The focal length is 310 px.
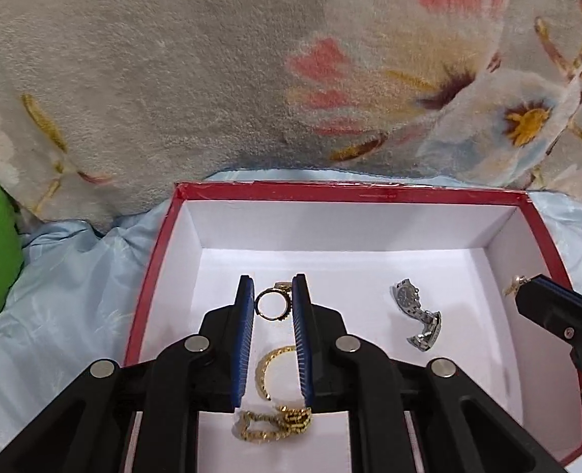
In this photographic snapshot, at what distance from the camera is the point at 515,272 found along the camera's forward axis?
0.258 m

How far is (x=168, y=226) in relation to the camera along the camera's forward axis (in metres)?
0.218

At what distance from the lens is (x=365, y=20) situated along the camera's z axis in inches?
6.75

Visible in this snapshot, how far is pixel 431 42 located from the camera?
0.604 feet

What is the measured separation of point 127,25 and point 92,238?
0.838 ft

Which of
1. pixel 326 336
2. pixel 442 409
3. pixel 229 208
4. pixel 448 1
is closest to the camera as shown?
pixel 442 409

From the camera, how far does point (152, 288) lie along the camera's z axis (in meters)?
0.193

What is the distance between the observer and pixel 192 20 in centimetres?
16.3

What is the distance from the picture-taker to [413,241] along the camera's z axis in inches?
11.63

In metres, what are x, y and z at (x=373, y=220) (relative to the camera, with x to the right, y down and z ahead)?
(0.073, -0.013, 0.268)

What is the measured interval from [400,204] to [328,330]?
189 millimetres

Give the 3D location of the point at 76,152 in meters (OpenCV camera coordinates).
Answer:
(-0.199, -0.073, 0.234)

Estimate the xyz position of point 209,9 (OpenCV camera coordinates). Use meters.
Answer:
(-0.051, -0.145, 0.158)

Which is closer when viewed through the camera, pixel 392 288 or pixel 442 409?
pixel 442 409

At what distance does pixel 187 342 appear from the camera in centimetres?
8.2

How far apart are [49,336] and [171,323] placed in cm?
13.6

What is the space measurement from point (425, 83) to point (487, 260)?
205 millimetres

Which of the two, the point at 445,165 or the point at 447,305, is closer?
the point at 447,305

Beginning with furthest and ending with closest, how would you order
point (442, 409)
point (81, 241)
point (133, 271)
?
point (81, 241) > point (133, 271) > point (442, 409)

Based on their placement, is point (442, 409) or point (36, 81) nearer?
point (442, 409)

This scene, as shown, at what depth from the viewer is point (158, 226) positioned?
11.71 inches

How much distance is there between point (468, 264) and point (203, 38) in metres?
0.325

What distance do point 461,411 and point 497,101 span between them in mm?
291
